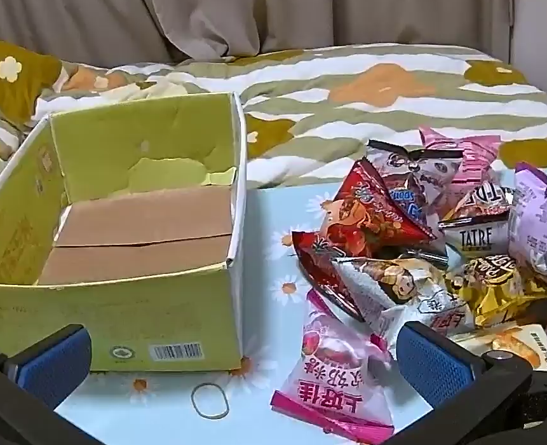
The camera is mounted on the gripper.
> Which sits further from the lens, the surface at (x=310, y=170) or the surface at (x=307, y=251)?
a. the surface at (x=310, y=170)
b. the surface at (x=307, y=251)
a.
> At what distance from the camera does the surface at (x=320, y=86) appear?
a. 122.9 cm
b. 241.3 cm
a.
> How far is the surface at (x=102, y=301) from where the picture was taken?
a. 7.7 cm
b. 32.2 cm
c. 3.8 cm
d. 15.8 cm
b.
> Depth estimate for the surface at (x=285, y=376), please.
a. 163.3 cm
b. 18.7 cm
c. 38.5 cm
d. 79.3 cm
c.
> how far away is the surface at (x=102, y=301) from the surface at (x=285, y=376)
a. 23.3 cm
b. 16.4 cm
b.
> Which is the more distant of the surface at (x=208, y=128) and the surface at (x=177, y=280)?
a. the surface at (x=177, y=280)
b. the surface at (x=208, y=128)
b.
